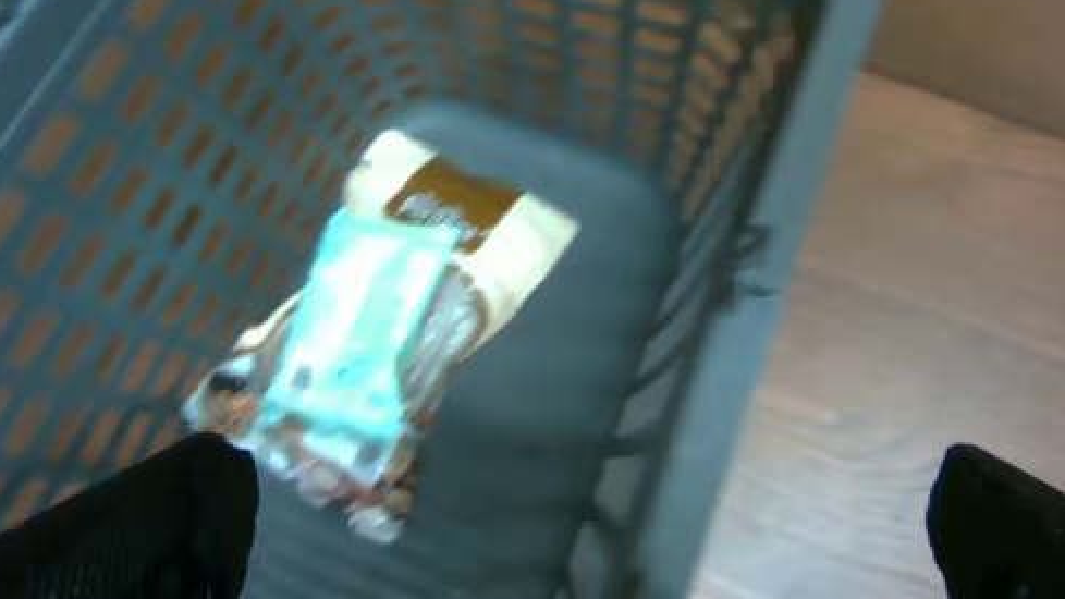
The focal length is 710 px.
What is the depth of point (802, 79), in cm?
22.5
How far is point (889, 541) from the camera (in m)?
0.427
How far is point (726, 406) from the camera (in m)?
0.196
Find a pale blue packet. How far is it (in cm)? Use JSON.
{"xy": [380, 264], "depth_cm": 41.8}
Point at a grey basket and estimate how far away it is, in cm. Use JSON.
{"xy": [578, 3], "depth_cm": 35.8}
